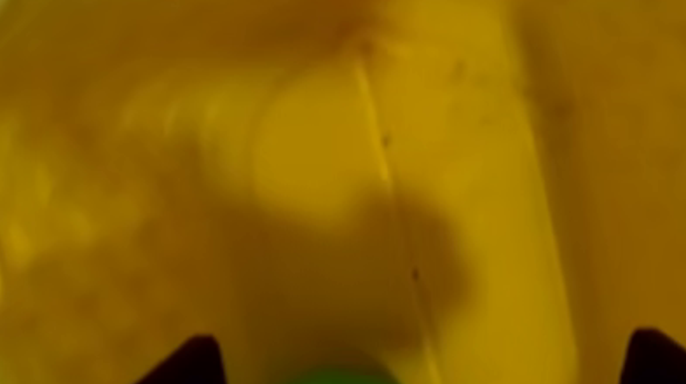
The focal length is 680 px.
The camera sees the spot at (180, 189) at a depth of 20.3 cm.
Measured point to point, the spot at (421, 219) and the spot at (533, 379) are 6.8 cm apart.
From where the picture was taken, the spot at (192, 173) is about 20.6 cm away.
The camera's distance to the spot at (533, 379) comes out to 21.9 cm.
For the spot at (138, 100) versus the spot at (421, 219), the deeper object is the spot at (421, 219).
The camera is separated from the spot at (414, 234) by 21.9 cm.
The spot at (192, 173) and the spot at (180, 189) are 0.7 cm apart.
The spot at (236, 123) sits 21.3 cm from the camera.
